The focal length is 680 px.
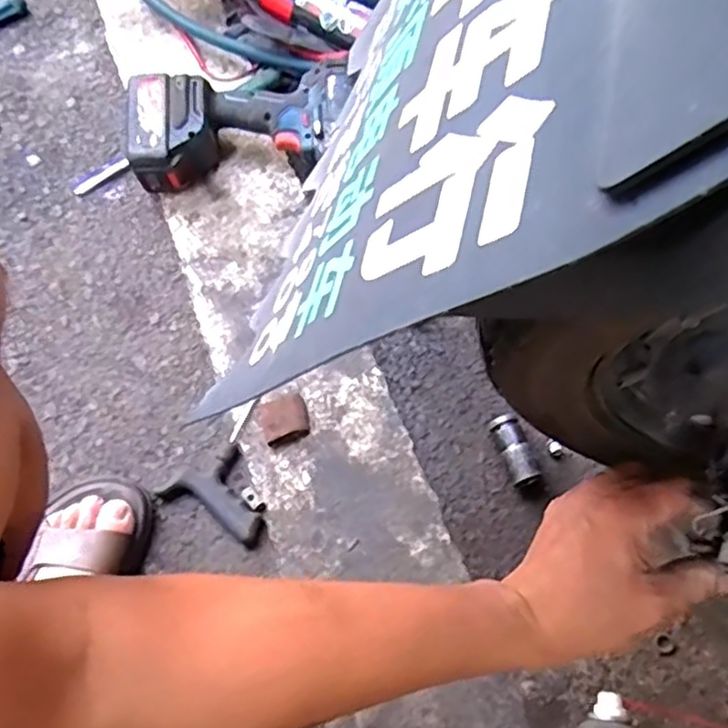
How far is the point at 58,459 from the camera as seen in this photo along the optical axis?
638mm

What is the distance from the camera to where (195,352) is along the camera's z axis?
2.221 ft

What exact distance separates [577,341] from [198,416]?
0.429 metres

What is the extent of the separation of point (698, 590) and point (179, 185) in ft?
2.033

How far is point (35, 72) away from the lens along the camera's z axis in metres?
0.840

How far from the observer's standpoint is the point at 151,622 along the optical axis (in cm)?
28.9

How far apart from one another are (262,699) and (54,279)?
1.830 ft

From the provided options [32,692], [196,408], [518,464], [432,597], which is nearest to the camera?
[32,692]

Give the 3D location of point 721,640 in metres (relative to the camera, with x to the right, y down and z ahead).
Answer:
(0.287, 0.223, 0.545)

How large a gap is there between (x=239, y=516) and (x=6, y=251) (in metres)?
0.409

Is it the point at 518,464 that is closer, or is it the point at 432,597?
the point at 432,597

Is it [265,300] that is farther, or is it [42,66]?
[42,66]

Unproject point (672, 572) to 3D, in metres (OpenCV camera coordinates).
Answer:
(0.169, 0.114, 0.372)

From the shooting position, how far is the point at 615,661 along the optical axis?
551 mm

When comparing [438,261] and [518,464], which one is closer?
[518,464]

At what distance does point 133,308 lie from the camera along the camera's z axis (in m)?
0.698

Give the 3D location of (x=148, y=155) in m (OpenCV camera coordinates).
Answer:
(-0.219, -0.213, 0.689)

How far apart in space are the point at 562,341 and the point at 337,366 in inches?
14.22

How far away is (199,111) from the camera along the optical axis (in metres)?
0.706

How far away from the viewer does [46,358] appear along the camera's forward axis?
68.0cm

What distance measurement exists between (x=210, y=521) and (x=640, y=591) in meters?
0.384

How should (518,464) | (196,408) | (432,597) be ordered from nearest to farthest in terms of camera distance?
1. (432,597)
2. (518,464)
3. (196,408)

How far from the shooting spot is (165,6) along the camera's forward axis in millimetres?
847
